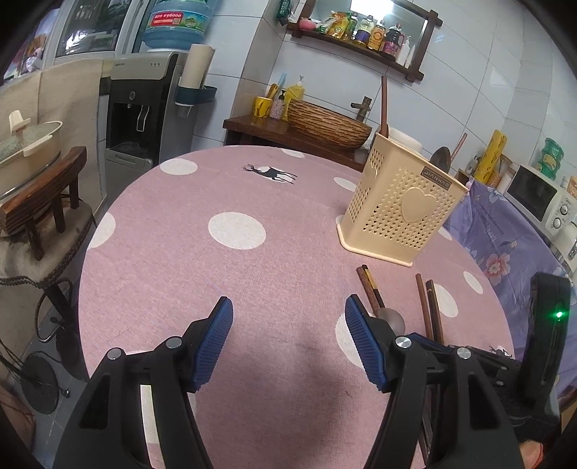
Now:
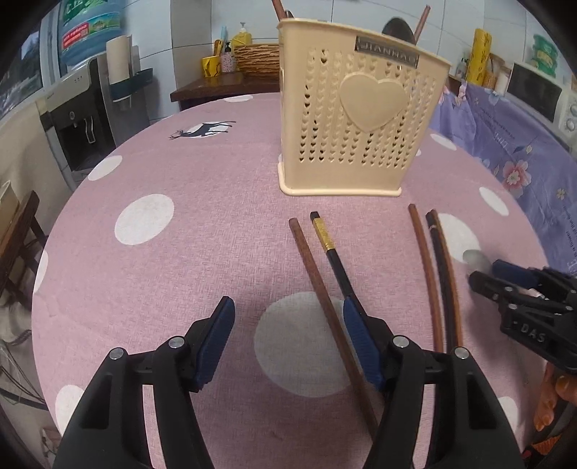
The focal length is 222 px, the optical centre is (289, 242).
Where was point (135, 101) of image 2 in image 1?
[192, 112]
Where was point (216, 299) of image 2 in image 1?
[309, 303]
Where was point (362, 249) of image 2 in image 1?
[390, 294]
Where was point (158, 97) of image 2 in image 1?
[210, 117]
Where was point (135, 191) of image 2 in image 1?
[222, 203]
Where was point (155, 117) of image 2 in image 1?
[200, 135]
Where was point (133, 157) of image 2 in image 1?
[209, 171]
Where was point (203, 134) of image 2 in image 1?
[272, 178]
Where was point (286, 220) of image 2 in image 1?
[347, 265]
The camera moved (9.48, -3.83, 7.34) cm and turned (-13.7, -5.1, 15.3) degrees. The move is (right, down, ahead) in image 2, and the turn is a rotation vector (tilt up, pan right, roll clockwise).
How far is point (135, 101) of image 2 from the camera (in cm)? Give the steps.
Match in image 1: (192, 112)
Lens distortion: too large to triangulate
Estimated depth ≈ 56.4 cm
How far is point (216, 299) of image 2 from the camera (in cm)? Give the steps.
Match in image 1: (309, 303)
Lens distortion: small
Corrected for the turn = (309, 303) rotated by (13.7, 5.1, -15.3) degrees = (336, 240)
Parallax in x = 336 − 216 = 120 px
Pixels from centre = 336 − 289 = 47 px
Depth = (focal length × move right − pixels from centre × move ahead) ÷ parallax = (222 × 9.48 − 47 × 7.34) ÷ 120 = (2104.56 − 344.98) ÷ 120 = 1759.58 ÷ 120 = 14.7 cm
